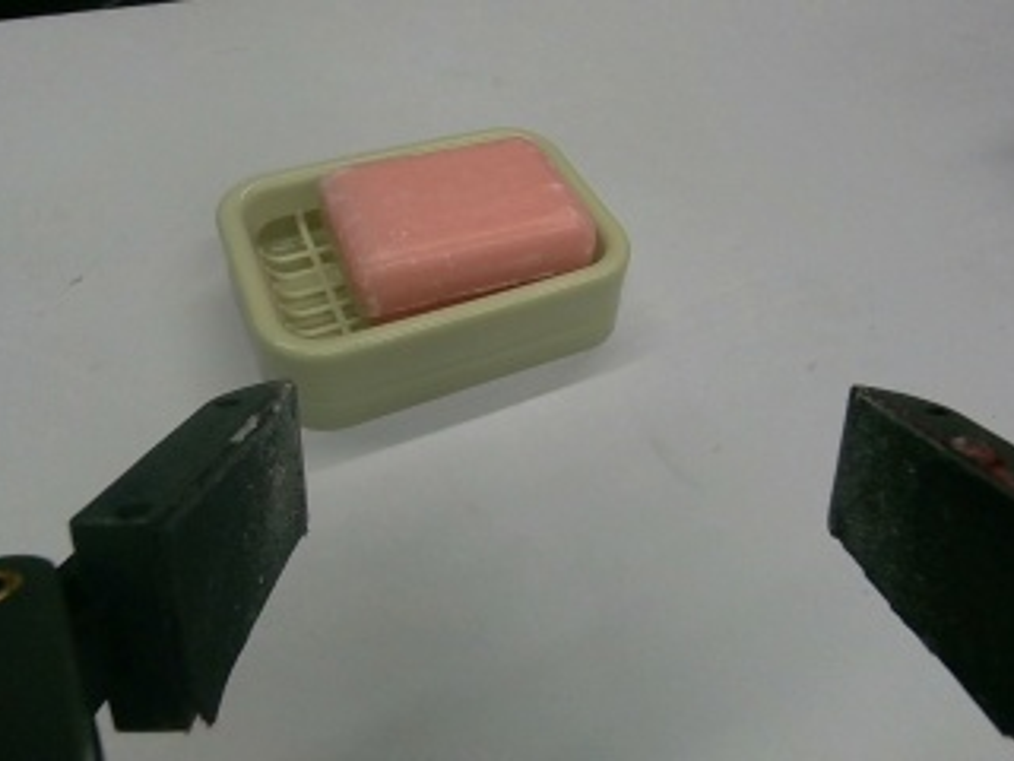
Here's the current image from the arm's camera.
Q1. I'm curious how long the pink soap bar is. Use mm.
A1. roughly 73 millimetres

